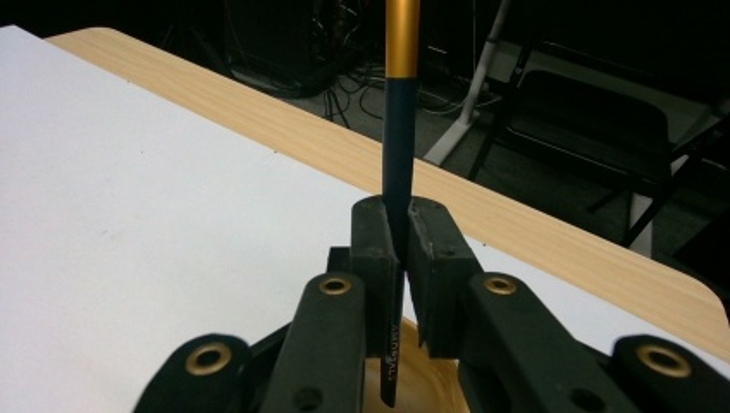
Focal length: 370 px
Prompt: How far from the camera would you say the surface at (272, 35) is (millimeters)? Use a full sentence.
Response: From the viewpoint of this photo, the surface at (272, 35) is 1446 millimeters away.

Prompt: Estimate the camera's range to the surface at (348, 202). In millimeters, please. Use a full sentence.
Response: The surface at (348, 202) sits 309 millimeters from the camera.

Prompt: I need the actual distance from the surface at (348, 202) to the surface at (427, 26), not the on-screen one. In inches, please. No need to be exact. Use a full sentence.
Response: The distance of the surface at (348, 202) from the surface at (427, 26) is about 68 inches.

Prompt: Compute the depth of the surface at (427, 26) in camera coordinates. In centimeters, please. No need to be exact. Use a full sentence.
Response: From where the picture was taken, the surface at (427, 26) is about 177 centimeters away.

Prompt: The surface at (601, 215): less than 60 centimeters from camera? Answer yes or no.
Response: No.

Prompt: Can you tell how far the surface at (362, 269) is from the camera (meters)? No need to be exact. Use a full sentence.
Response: The surface at (362, 269) sits 0.07 meters from the camera.

